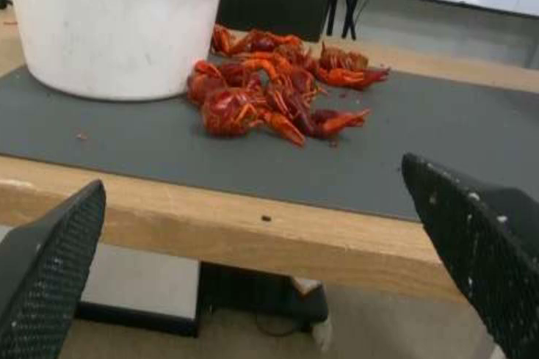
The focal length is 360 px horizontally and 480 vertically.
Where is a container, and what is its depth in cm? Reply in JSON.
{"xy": [115, 24], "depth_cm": 28.9}
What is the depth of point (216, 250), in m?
0.208
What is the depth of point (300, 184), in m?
0.246
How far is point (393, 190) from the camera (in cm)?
25.7
